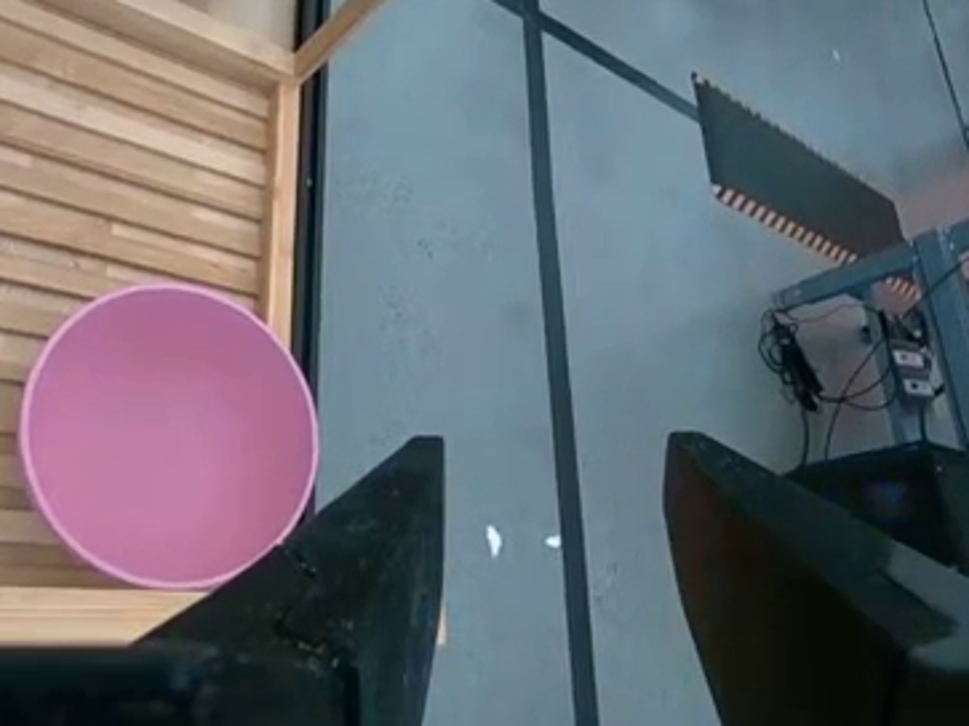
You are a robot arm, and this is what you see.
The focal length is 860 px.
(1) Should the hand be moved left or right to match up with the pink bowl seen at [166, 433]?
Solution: left
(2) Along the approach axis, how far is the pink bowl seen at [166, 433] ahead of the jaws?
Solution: about 12.8 in
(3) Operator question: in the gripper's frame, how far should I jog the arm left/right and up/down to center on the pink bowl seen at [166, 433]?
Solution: 6.9 in to the left, 6.6 in down
